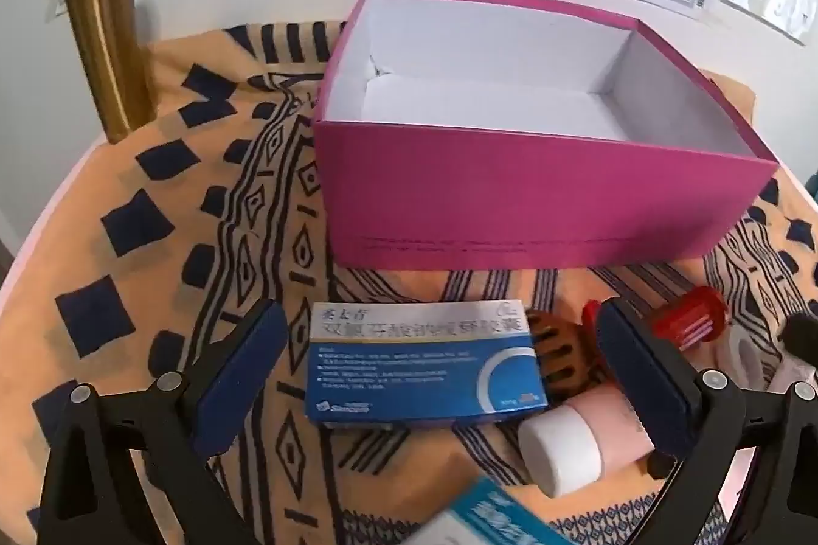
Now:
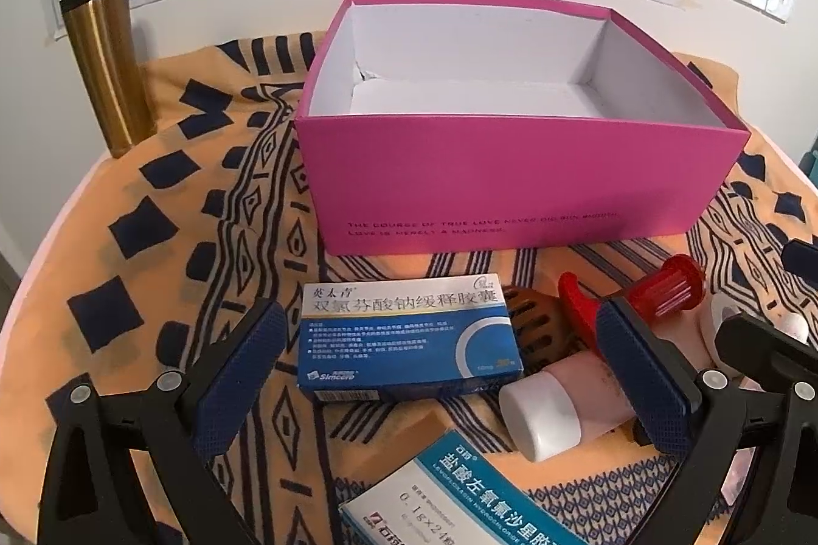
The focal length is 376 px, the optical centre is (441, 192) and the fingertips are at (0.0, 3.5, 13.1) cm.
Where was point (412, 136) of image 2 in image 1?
[435, 149]
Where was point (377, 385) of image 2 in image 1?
[392, 419]
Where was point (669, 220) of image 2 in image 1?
[690, 246]
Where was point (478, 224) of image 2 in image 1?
[500, 243]
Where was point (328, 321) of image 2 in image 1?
[340, 346]
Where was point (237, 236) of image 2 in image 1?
[238, 241]
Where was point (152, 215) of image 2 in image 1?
[147, 209]
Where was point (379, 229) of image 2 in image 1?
[394, 244]
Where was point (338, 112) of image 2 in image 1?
[358, 118]
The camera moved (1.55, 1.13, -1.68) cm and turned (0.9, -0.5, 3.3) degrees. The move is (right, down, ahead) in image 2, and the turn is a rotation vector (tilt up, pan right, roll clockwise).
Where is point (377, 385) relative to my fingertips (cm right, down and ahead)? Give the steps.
Same point in image 1: (392, 419)
Lens distortion: too large to triangulate
Estimated depth ≈ 15.2 cm
Right of the camera ≈ -2.9 cm
Down from the camera ≈ 8.7 cm
From the fingertips = (right, down, depth) − fingertips = (-2.9, 8.7, 15.2) − (0.0, 3.5, 13.1) = (-2.9, 5.2, 2.1) cm
Between the fingers? no
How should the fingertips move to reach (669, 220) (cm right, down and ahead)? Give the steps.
Same point in image 1: (690, 246)
Lens distortion: too large to triangulate
Estimated depth ≈ 24.8 cm
Right of the camera ≈ 17.4 cm
Down from the camera ≈ 2.1 cm
From the fingertips = (right, down, depth) − fingertips = (17.4, 2.1, 24.8) − (0.0, 3.5, 13.1) = (17.4, -1.4, 11.7) cm
Between the fingers? no
